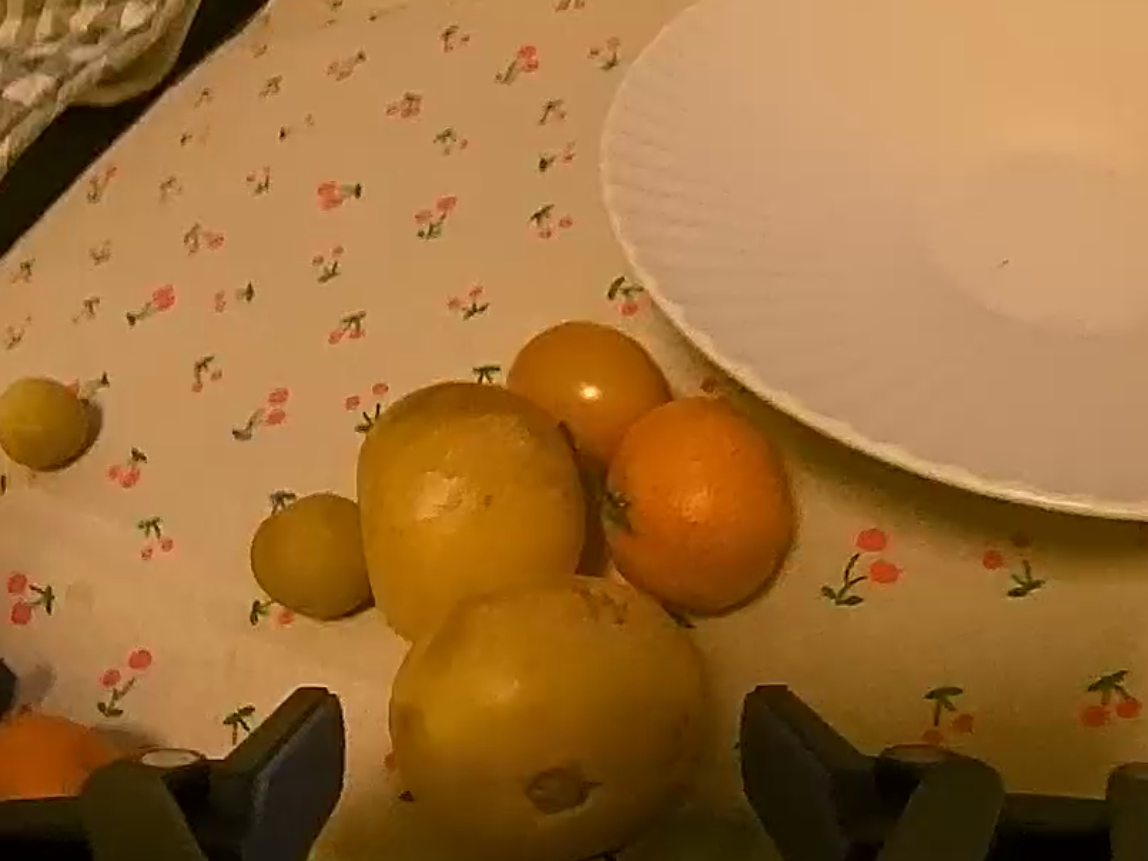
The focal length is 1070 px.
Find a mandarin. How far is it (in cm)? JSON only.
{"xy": [700, 503], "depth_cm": 18.0}
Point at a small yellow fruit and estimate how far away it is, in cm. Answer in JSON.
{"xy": [313, 553], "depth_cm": 20.9}
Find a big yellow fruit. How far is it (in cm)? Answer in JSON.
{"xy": [548, 722], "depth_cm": 15.2}
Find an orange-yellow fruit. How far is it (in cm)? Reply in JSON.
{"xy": [591, 387], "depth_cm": 20.7}
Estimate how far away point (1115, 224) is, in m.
0.23
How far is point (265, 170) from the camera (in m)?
0.34
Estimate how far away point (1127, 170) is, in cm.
23.3
